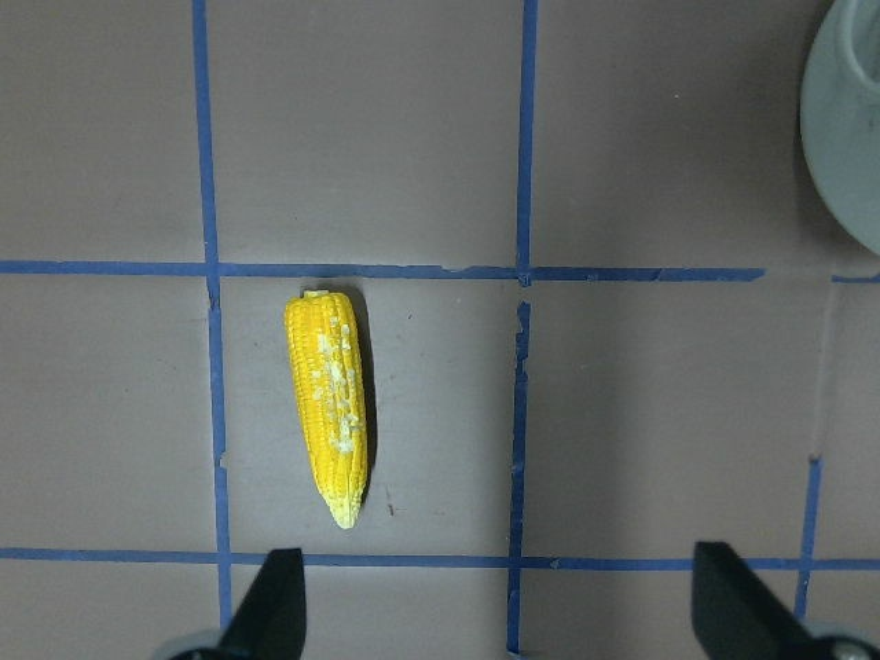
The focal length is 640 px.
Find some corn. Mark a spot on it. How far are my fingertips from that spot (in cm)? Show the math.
Where the fingertips would meet: pixel (493, 560), depth ≈ 16.0 cm
Corn: pixel (327, 407), depth ≈ 47.3 cm
Ahead = object depth − fingertip depth = 47.3 − 16.0 = 31.3 cm
Right of the fingertips ≈ -10.0 cm
Down from the fingertips ≈ 0.0 cm
Straight-line distance = √(ahead² + right² + down²) = √(31.3² + (-10.0)² + 0.0²) = 32.9 cm
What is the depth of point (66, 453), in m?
0.513
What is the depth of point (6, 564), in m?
0.529
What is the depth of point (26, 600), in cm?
53.4
